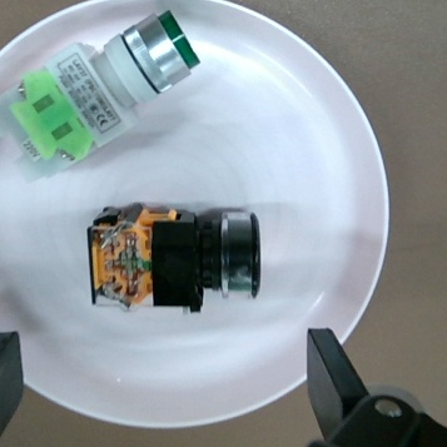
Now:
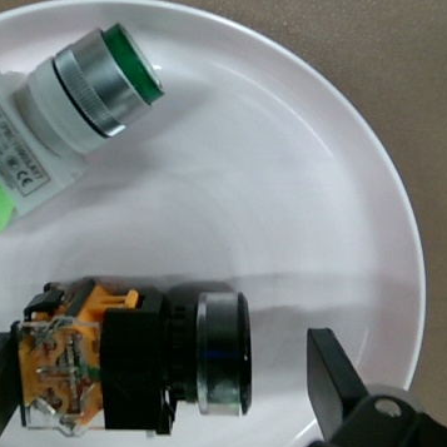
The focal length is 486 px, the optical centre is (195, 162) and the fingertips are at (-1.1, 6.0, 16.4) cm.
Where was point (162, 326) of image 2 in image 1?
[195, 234]
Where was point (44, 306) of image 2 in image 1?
[107, 218]
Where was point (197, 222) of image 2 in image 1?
[220, 161]
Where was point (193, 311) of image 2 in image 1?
[218, 224]
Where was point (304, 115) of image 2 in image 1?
[304, 83]
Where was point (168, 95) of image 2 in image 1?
[202, 64]
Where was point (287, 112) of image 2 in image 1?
[290, 79]
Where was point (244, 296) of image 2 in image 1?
[256, 215]
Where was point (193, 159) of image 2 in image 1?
[219, 114]
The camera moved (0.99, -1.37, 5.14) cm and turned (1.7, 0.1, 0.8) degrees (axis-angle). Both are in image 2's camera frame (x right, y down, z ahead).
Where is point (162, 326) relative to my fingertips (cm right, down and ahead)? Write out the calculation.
In image 1: (195, 234)
Lens distortion: small
Corrected for the turn = (195, 234) rotated by (-1.7, -0.1, -0.8) degrees = (195, 249)
Disparity in y = 249 - 326 = -77 px
Pixels from centre = 249 - 162 = 87 px
Depth = (focal length * move down - pixels from centre * move ahead) / disparity = (486 * (-1.37) - 87 * 5.14) / (-77) = (-665.82 - 447.18) / (-77) = -1113 / (-77) = 14.5 cm
Right of the camera = (x - centre x) * depth / focal length = (162 - 195) * 14.5 / 486 = -1.0 cm
Down from the camera = (y - centre y) * depth / focal length = (326 - 162) * 14.5 / 486 = 4.9 cm
Offset = (right, down, depth) - fingertips = (-1.0, 4.9, 14.5) - (-1.1, 6.0, 16.4) = (0.1, -1.1, -1.9) cm
Between the fingers? maybe
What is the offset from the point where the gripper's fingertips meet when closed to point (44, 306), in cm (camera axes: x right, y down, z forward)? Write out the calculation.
In image 1: (107, 218)
Lens distortion: small
Corrected for the turn = (107, 218) rotated by (-1.7, -0.1, -0.8) degrees = (107, 234)
Disparity in y = 234 - 306 = -72 px
Pixels from centre = 234 - 162 = 72 px
Depth = (focal length * move down - pixels from centre * move ahead) / disparity = (486 * (-1.37) - 72 * 5.14) / (-72) = (-665.82 - 370.08) / (-72) = -1035.9 / (-72) = 14.4 cm
Right of the camera = (x - centre x) * depth / focal length = (44 - 195) * 14.4 / 486 = -4.5 cm
Down from the camera = (y - centre y) * depth / focal length = (306 - 162) * 14.4 / 486 = 4.3 cm
Offset = (right, down, depth) - fingertips = (-4.5, 4.3, 14.4) - (-1.1, 6.0, 16.4) = (-3.4, -1.7, -2.0) cm
Between the fingers? no
